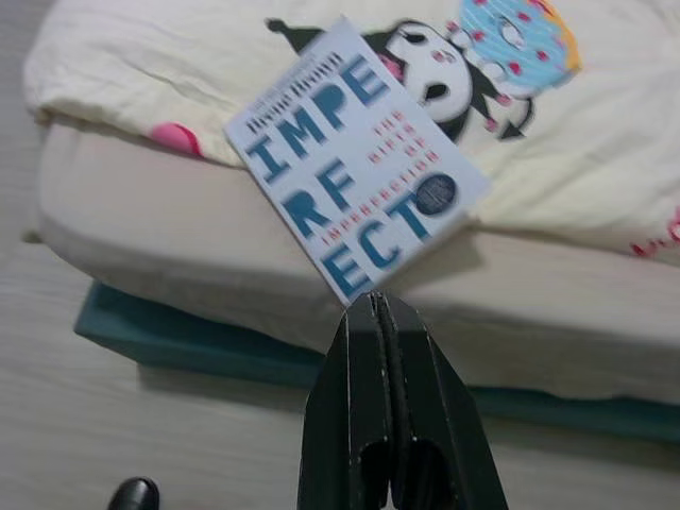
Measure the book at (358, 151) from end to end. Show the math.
Real span ≈ 14.5 cm
Endpoints: (281, 214), (418, 104)
Span in pixels = √((418 − 281)² + (214 − 104)²) = 176 px
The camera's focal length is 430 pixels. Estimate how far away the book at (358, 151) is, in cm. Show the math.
Distance = focal length × real span ÷ span in pixels = 430 × 14.5 ÷ 176 = 35.4 cm
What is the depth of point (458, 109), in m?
0.39
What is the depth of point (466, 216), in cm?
36.0
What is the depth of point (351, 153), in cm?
35.5
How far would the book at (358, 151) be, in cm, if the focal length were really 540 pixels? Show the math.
Distance = focal length × real span ÷ span in pixels = 540 × 14.5 ÷ 176 = 44.5 cm
